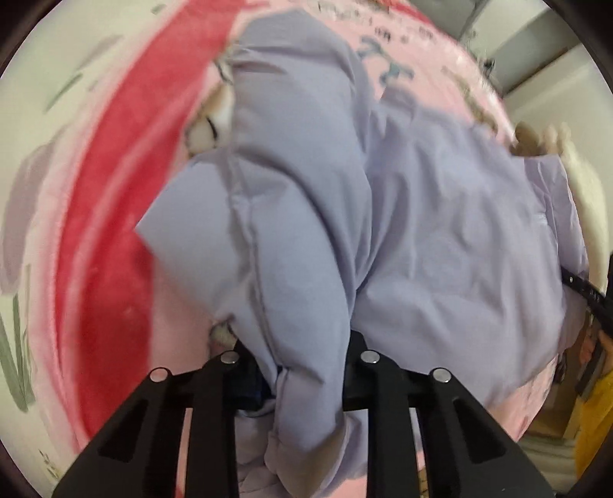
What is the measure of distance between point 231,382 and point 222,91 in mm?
259

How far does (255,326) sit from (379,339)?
0.09 m

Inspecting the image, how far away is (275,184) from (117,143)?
0.662ft

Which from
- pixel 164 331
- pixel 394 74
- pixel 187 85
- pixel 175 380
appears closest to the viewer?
pixel 175 380

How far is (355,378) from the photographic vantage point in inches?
2.94

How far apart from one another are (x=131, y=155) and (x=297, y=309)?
0.20 meters

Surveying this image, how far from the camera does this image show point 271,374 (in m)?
0.08

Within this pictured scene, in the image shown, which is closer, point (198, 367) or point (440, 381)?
point (440, 381)

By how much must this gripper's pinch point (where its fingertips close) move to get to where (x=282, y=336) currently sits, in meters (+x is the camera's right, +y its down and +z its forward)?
(-0.007, -0.009, -0.056)

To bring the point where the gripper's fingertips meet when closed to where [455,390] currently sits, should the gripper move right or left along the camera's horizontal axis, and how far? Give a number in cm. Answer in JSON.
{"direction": "right", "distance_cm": 5.0}

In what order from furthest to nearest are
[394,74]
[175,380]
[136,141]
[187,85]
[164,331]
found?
[394,74] → [187,85] → [136,141] → [164,331] → [175,380]

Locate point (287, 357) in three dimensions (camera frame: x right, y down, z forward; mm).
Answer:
(-6, 33, 74)

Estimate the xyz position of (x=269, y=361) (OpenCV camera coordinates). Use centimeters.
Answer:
(-1.2, 3.6, 7.7)

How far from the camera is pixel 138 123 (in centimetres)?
16.3

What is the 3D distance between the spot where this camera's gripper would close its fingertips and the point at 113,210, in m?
0.17

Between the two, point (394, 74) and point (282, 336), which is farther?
point (394, 74)

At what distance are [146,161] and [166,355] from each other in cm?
16.0

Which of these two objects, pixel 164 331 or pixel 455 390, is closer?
pixel 455 390

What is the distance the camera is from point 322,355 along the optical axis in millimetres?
73

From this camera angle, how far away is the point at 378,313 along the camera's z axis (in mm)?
144

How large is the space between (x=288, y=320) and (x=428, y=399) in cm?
5.6

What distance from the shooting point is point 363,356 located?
0.08m

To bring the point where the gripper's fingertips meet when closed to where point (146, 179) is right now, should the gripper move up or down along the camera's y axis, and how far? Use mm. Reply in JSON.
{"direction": "up", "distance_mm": 102}

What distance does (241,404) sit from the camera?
67 millimetres

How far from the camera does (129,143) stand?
15.7cm

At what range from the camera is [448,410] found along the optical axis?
1.98 inches

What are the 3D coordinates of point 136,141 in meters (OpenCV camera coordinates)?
(-0.156, -0.108, 0.159)
